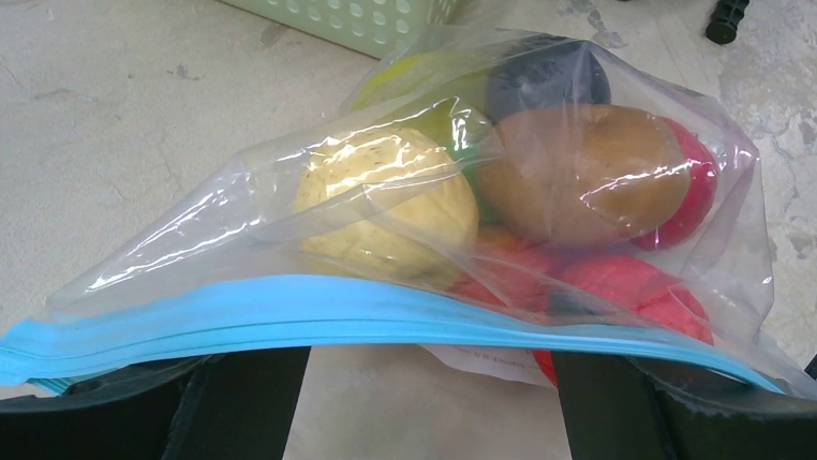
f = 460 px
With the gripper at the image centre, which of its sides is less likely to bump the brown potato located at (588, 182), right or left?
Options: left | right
left
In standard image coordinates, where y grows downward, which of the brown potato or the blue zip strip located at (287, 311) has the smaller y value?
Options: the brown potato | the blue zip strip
the brown potato
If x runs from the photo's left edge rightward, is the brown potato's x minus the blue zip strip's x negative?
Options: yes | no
no
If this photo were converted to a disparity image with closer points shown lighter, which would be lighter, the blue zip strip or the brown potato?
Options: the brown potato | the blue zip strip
the blue zip strip
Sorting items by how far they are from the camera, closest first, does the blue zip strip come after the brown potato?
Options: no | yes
no
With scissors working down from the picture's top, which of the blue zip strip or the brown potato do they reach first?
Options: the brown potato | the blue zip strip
the brown potato
